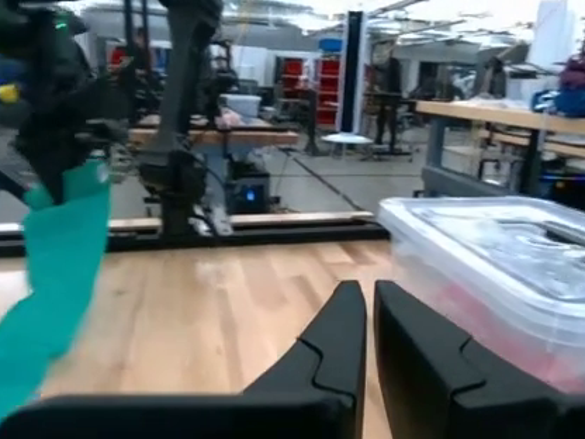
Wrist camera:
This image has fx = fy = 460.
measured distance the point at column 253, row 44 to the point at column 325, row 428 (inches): 215.7
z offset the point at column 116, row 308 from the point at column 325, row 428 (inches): 20.6
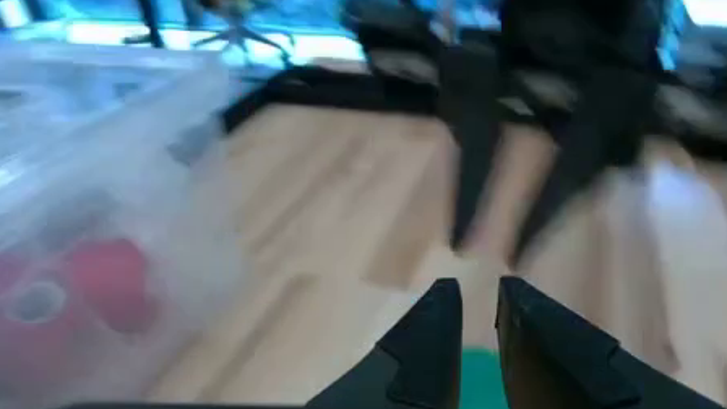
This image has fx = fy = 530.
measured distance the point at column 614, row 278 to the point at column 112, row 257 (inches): 12.7
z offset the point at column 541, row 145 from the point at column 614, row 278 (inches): 7.1
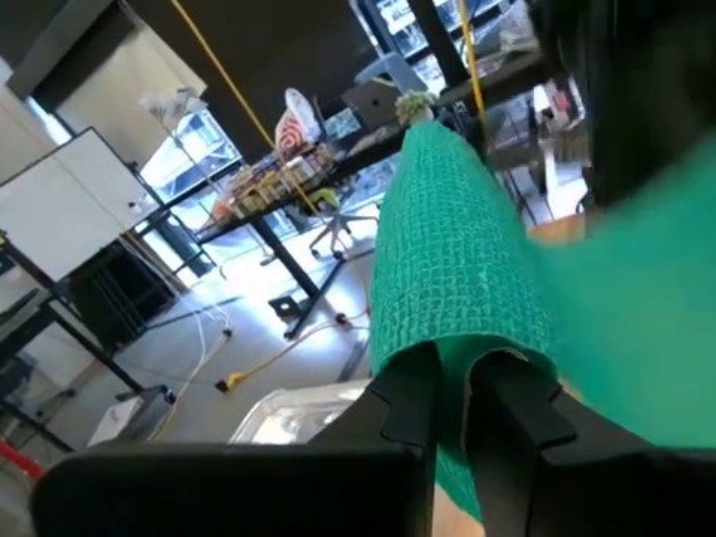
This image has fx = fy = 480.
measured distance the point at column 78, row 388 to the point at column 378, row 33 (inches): 156.8
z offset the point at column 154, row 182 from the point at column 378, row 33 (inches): 57.4
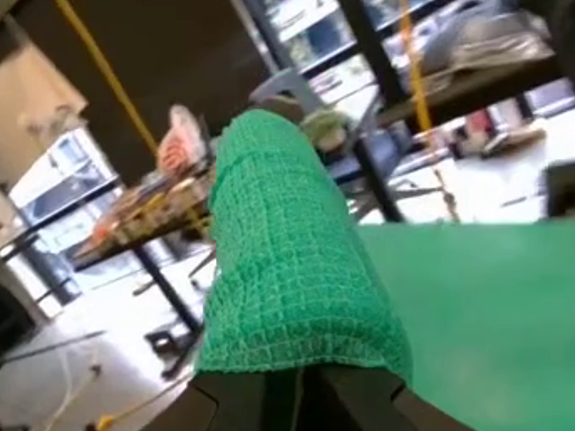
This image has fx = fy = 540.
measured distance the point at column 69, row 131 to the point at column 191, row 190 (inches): 75.4
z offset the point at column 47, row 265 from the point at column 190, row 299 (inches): 40.2
